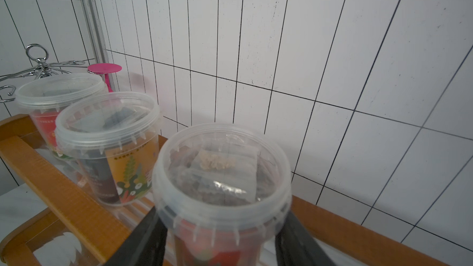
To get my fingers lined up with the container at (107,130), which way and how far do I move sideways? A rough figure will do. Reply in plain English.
Taken left-right from the claw, the container at (107,130) is located 0.07 m left.
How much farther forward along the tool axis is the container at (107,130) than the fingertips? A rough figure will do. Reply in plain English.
Moving straight along its axis, the tool tip reaches the level of the container at (107,130) after 0.03 m.
